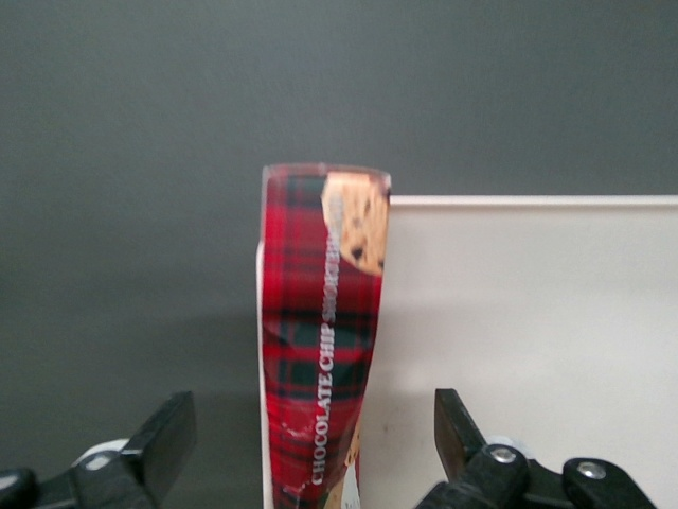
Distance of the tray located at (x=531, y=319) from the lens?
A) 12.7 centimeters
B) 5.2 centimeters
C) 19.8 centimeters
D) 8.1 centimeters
C
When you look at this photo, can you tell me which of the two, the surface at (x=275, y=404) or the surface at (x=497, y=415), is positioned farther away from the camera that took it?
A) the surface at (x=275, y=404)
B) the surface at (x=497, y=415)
B
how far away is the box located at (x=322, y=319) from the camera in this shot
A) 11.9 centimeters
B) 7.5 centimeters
A
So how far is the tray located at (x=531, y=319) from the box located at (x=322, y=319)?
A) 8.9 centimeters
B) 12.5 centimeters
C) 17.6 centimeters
B
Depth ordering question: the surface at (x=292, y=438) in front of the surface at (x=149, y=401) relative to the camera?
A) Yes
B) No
A
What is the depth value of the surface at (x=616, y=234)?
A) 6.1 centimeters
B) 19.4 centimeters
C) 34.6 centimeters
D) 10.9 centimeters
B
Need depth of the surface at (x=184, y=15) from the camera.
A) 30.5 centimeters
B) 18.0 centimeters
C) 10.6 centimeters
B
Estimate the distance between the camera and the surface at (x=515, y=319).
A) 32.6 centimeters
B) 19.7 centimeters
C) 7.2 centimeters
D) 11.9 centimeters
B
